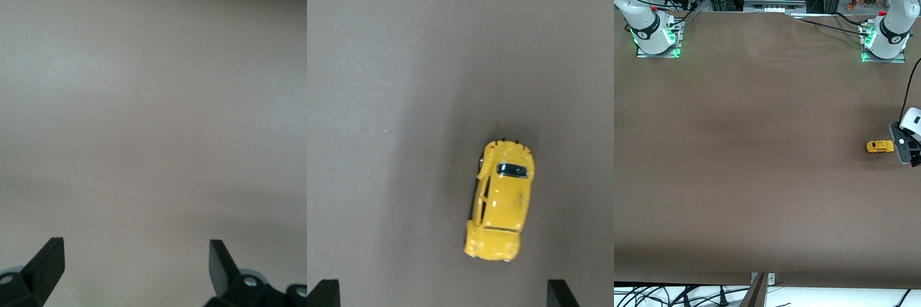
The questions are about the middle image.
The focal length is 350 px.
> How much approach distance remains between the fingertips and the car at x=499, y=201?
~12 cm
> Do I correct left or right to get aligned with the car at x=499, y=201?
right
